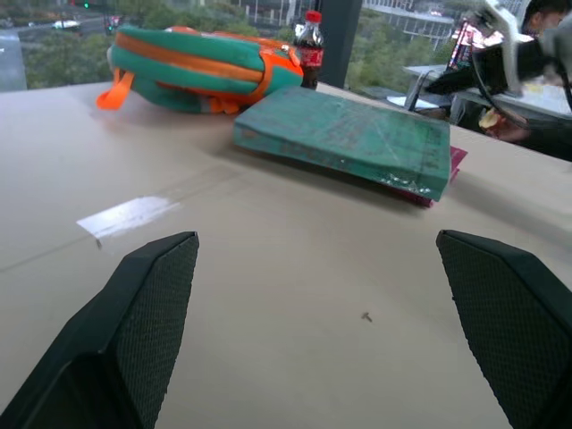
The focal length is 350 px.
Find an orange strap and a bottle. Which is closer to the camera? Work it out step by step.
Orange strap: at (112, 98), depth ≈ 44.9 cm
Bottle: at (308, 42), depth ≈ 61.0 cm
Comparison: 44.9 < 61.0
Closer to the camera: orange strap
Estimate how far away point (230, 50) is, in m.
0.430
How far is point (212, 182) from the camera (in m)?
0.360
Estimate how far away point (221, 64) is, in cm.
42.4
